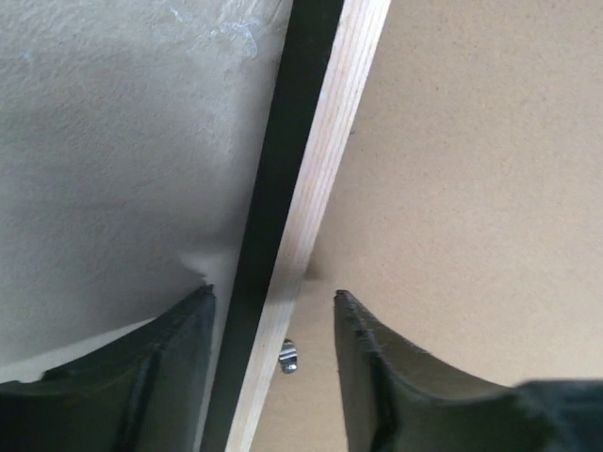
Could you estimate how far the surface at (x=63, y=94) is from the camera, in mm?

Roughly 89mm from the viewpoint.

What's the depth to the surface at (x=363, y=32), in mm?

108mm.

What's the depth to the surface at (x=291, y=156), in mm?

Roughly 123mm from the viewpoint.

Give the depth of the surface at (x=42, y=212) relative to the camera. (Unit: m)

About 0.100m from the camera.

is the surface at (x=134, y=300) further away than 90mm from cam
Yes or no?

Yes

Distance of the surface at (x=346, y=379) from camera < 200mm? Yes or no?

Yes

